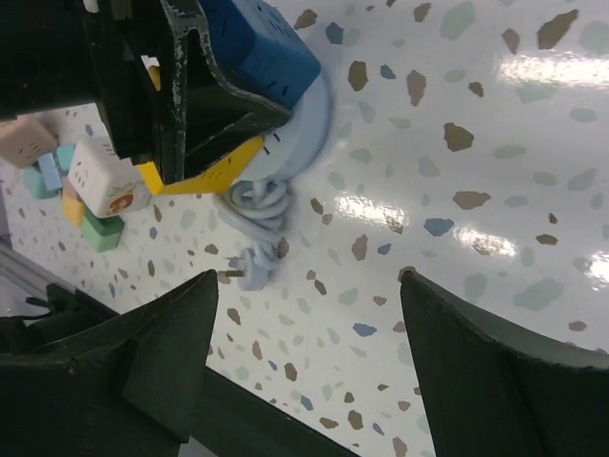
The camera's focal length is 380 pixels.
1. Find the depth of point (147,397).
(a) 0.7 inches (b) 1.5 inches (c) 3.3 inches (d) 0.3 inches
c
2. Compare the depth of point (123,418) and point (121,199). Which is farther?
(a) point (123,418) (b) point (121,199)
b
3. Would you say point (408,110) or point (556,181) is farther from the camera?
(a) point (556,181) (b) point (408,110)
b
4. What's the straight distance from point (121,199) over to point (408,110)?
(a) 15.5 inches (b) 11.0 inches
b
5. What is the distance between the camera and point (526,181)?
(a) 8.3 inches (b) 13.9 inches
a
